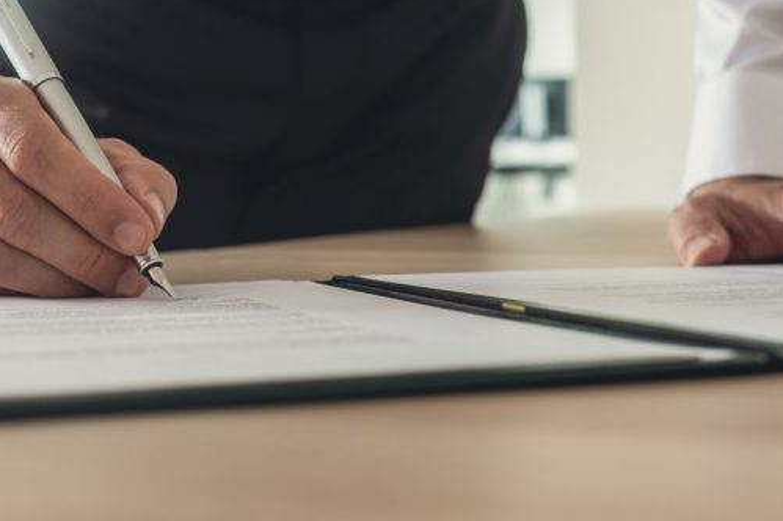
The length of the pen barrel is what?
8.1 cm

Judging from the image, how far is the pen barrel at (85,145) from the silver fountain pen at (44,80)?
3.3 cm

